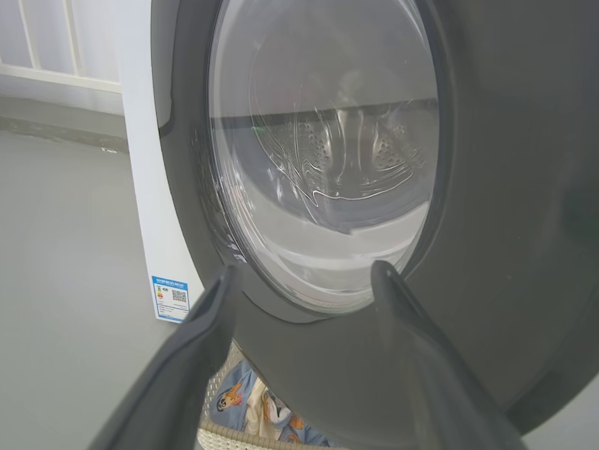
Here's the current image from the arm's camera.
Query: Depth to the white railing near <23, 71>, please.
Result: 122.0 centimetres
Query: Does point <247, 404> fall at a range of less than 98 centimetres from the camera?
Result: yes
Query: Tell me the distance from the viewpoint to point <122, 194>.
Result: 106.1 centimetres
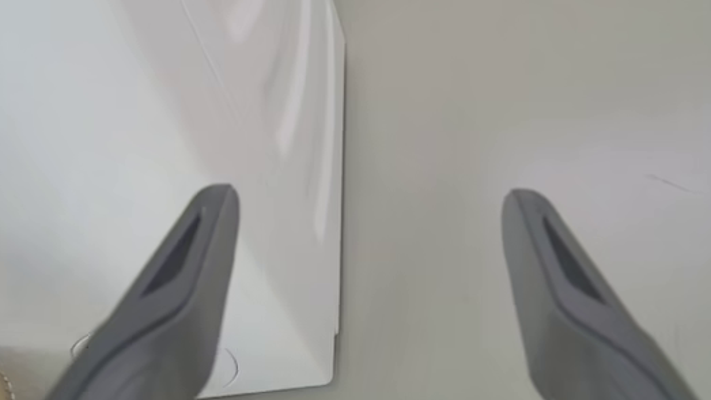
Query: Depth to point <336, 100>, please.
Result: 64.8 centimetres
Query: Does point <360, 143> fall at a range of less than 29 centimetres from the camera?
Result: no
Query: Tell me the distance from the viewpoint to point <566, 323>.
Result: 8.6 centimetres
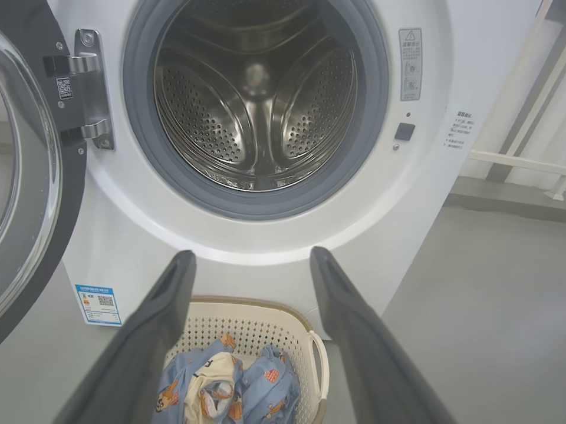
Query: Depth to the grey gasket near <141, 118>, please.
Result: 35.4 centimetres
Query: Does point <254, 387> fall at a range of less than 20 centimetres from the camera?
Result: no
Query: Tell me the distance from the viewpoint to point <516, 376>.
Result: 64.5 centimetres
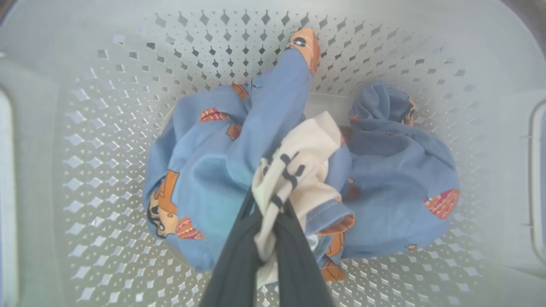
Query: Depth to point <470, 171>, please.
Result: 15.5 centimetres
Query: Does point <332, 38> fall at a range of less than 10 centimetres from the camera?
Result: no
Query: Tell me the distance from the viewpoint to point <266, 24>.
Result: 12.7 centimetres
